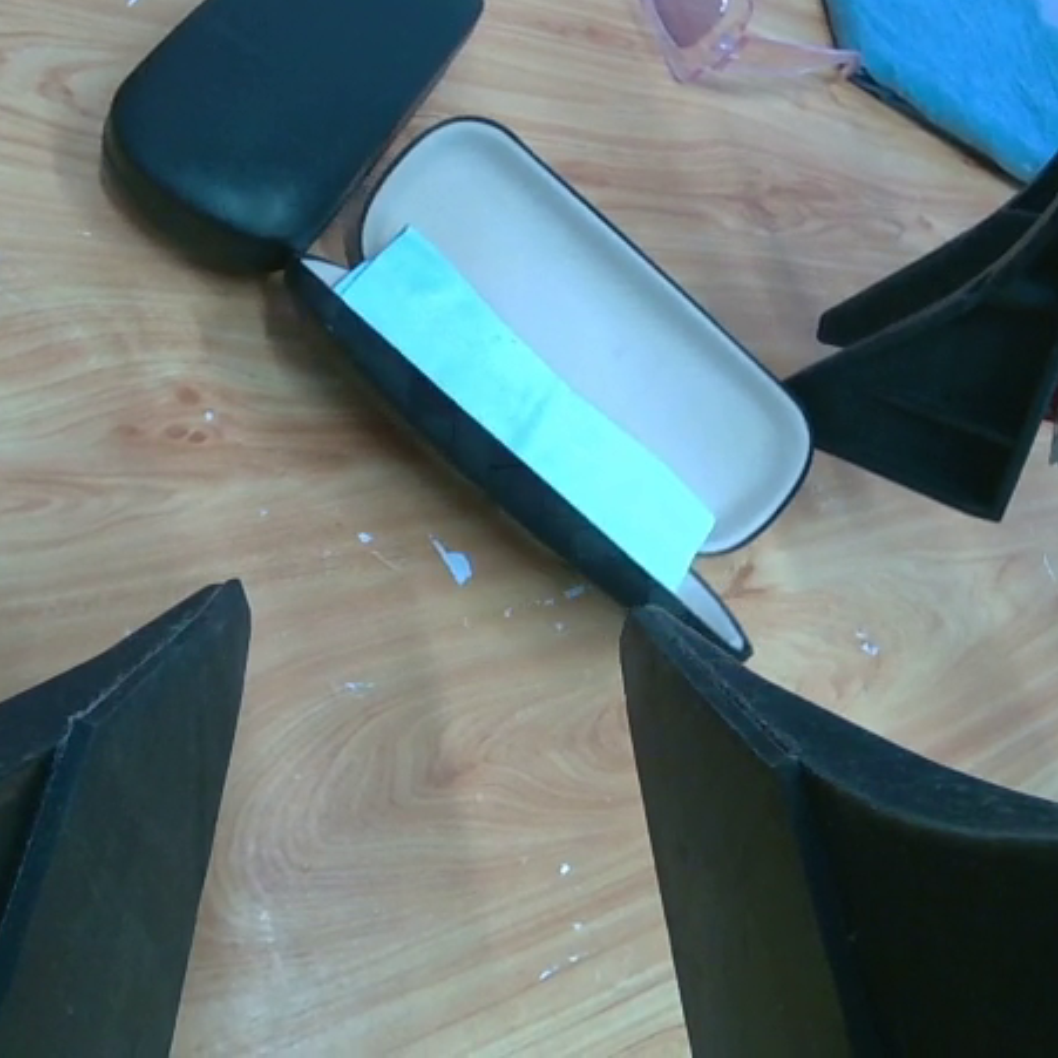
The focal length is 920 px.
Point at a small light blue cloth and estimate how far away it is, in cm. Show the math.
Position in the image: (407, 294)
Endpoints: (372, 259), (695, 552)
Size in the image = √((695 - 372)² + (552 - 259)²) = 436 px
Actual size ≈ 11.9 cm
Depth = focal length × actual size / size in the image = 920 × 11.9 / 436 = 25.1 cm
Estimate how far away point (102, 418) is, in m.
0.220
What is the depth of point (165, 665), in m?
0.108
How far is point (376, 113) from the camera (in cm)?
25.4
